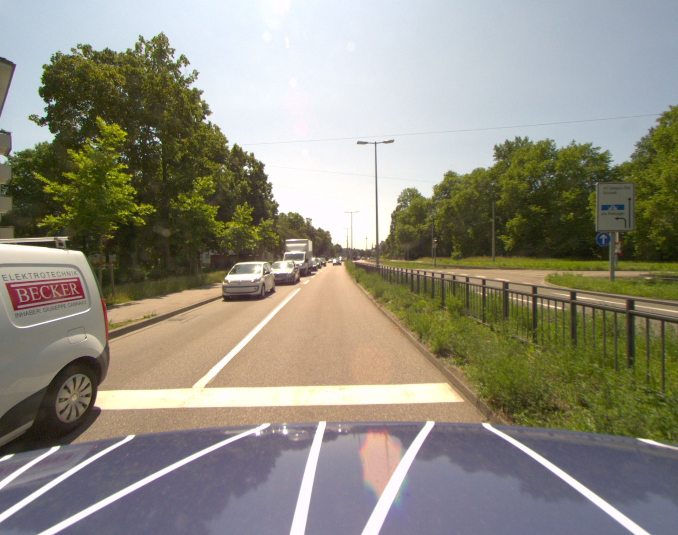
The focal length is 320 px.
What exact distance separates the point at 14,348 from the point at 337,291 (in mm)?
13471

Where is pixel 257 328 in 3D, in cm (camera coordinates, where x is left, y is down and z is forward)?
(202, 150, 777)

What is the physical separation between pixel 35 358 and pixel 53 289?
2.15 ft

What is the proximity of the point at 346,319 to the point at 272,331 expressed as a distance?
6.95 ft

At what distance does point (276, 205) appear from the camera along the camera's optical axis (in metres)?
50.0

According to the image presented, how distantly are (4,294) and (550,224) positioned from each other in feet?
230

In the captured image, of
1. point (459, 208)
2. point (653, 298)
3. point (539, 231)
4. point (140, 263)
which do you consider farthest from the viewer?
point (459, 208)

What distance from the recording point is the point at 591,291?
46.3 feet

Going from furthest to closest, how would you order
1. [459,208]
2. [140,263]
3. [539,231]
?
[459,208]
[539,231]
[140,263]

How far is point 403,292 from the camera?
37.0ft

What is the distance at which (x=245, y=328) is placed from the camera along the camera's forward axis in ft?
25.8

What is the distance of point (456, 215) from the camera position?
74.9 metres

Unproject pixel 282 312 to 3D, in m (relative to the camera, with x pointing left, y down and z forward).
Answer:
(1.81, 1.40, 9.85)

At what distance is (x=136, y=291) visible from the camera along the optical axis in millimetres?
12099

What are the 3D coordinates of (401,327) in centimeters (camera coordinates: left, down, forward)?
(-132, 129, 700)

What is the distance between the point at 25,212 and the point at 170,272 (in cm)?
5998

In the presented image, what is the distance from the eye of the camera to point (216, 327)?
7.93 metres

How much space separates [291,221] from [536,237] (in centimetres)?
5140

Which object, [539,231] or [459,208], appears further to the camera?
[459,208]

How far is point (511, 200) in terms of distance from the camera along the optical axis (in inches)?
2513

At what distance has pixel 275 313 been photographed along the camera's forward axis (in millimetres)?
9789

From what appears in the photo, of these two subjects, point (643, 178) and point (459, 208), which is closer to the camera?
point (643, 178)

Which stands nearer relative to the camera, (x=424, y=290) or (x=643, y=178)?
(x=424, y=290)
